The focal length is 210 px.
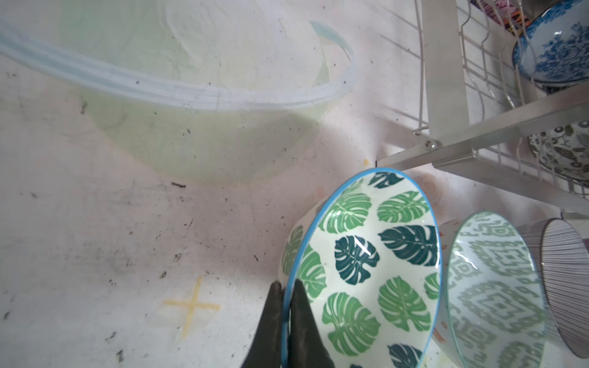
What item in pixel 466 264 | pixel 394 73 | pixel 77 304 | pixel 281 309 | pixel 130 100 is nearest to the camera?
pixel 281 309

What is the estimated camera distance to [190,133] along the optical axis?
0.483 feet

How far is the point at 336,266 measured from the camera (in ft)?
0.50

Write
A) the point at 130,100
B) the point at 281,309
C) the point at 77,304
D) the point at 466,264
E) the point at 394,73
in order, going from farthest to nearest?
the point at 394,73, the point at 466,264, the point at 130,100, the point at 77,304, the point at 281,309

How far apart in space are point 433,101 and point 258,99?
0.15 metres

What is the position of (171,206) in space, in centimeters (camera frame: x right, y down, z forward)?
(-7.5, 1.8, 13.5)

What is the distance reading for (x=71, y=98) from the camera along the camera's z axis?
0.412 feet

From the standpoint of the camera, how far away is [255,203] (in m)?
0.15

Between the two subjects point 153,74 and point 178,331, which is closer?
point 178,331

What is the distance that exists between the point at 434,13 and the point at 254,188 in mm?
226

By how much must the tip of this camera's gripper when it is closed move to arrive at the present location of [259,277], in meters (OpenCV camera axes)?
(-0.019, 0.016, 0.053)

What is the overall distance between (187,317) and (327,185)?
133 millimetres

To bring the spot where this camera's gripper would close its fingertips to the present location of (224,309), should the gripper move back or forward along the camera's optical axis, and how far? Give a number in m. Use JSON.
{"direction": "forward", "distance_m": 0.042}

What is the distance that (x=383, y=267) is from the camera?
152 millimetres

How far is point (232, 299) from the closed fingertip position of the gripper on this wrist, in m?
0.06

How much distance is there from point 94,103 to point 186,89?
5.5 cm

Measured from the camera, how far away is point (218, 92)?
160mm

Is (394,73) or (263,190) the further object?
(394,73)

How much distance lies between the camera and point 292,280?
0.08 meters

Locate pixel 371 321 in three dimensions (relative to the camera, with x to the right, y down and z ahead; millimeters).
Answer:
(58, 93, 142)

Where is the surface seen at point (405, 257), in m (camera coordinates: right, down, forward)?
(0.084, 0.053, 0.146)

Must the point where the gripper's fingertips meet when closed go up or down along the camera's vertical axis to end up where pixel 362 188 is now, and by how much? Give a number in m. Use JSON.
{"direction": "up", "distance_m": 0.044}

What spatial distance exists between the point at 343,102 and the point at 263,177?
11.0 cm

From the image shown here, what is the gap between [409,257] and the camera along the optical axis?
5.69 inches

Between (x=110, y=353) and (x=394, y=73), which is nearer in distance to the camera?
(x=110, y=353)

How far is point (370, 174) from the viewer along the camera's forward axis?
0.372 feet
